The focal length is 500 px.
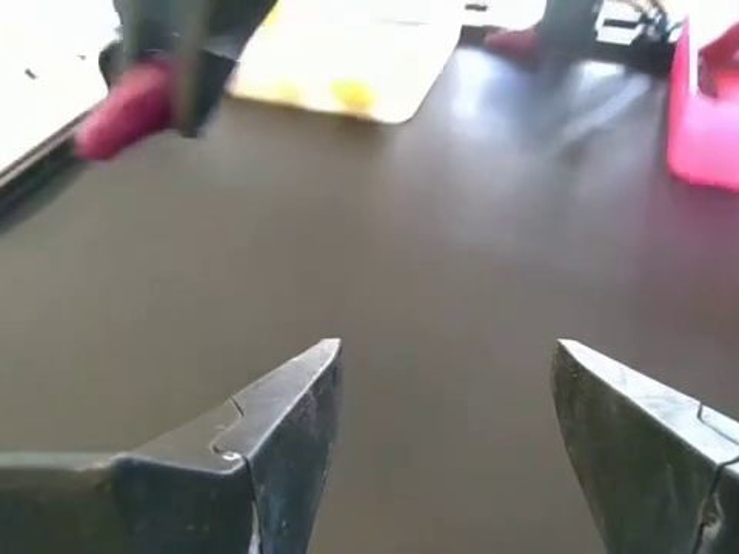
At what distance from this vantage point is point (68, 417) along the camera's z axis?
28.0 centimetres

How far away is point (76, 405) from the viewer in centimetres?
28.4

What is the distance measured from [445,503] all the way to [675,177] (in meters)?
0.30

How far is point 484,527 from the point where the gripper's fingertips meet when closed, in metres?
0.15

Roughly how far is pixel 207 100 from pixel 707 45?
45.5 cm

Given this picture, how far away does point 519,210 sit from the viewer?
35.3 cm

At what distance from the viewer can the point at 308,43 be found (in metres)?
0.50

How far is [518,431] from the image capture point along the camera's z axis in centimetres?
24.9

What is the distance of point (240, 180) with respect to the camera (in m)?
0.40

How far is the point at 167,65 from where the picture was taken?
19.8cm

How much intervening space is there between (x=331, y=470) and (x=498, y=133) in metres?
0.30

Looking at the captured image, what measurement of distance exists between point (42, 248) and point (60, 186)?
0.229 ft

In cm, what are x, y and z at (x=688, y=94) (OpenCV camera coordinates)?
(21.8, -12.5, 32.6)

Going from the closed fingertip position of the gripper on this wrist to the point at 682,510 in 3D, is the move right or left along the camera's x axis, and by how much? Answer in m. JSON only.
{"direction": "right", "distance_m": 0.024}

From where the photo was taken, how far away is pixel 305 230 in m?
0.36

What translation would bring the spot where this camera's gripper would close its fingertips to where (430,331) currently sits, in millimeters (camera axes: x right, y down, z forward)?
(20, 12, 184)

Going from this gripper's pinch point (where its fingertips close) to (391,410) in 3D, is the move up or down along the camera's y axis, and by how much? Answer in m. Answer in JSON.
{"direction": "down", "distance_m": 0.050}

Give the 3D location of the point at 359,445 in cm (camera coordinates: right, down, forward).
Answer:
(-0.5, 8.6, 25.3)

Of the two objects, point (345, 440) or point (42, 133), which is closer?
point (345, 440)

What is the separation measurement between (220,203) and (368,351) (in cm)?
17.8

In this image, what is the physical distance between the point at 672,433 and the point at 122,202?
0.41 m

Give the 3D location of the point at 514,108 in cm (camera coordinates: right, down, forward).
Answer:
(13.0, -15.0, 43.7)

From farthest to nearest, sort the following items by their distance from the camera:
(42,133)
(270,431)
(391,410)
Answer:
(42,133), (391,410), (270,431)

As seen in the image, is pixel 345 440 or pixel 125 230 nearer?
pixel 345 440

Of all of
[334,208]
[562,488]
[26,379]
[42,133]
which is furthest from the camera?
[42,133]

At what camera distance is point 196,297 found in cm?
32.6

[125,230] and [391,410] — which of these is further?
[125,230]
